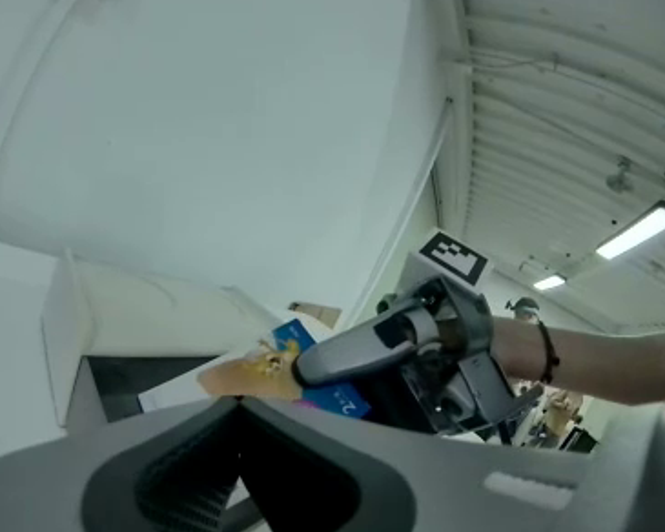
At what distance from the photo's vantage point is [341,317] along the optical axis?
188.2 cm

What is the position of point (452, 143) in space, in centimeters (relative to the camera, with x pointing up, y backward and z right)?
(111.1, -253.0, 116.8)

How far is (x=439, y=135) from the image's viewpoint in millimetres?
1983

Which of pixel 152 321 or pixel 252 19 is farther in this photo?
pixel 252 19

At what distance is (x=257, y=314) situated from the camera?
351 mm

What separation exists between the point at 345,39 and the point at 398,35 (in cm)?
45.0

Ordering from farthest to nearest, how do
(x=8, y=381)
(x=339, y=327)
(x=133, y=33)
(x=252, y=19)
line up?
1. (x=339, y=327)
2. (x=252, y=19)
3. (x=133, y=33)
4. (x=8, y=381)

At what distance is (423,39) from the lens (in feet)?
4.14

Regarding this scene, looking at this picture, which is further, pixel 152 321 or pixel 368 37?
pixel 368 37

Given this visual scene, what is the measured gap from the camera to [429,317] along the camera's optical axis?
0.22 meters

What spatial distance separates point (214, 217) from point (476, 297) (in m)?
0.60

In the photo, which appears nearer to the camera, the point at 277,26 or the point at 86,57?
the point at 86,57

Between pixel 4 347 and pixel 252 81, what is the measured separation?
686 mm

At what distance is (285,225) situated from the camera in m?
0.91

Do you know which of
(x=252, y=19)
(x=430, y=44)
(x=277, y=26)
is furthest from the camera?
(x=430, y=44)

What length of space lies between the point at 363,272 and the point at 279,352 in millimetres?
1677

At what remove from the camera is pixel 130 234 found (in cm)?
45.5

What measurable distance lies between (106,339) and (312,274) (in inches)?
43.58

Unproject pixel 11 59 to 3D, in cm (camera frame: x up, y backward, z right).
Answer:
(31.0, -15.2, -41.5)

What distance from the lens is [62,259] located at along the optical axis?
0.17m

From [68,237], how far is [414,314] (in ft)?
1.80

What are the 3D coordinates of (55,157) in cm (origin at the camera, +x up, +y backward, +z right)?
(18.4, -27.4, -42.7)

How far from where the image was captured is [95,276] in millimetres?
184
